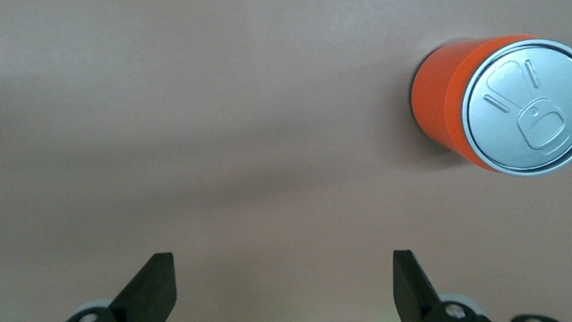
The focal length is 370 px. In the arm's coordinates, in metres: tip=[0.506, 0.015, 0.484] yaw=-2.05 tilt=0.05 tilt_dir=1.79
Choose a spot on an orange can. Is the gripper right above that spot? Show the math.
Orange can: at (510, 101)
Where the gripper would land: (311, 113)
Gap right in the picture ≈ 0.242 m
Gap up in the picture ≈ 0.039 m
Picture right, in the arm's axes = (cos(yaw), sin(yaw)) = (cos(-2.05), sin(-2.05)) = (-0.461, -0.887)
Picture up, in the arm's axes = (-sin(yaw), cos(yaw)) = (0.887, -0.461)
Move = gap right × picture right + gap up × picture up = 0.242 × (-0.461, -0.887) + 0.039 × (0.887, -0.461) = (-0.077, -0.233) m
Goal = tip + move = (0.506, 0.015) + (-0.077, -0.233) = (0.429, -0.218) m
Distance to move = √((-0.077)² + (-0.233)²) = 0.245 m
Lined up (within 0.02 m)? 0.245 ≥ 0.02, so no
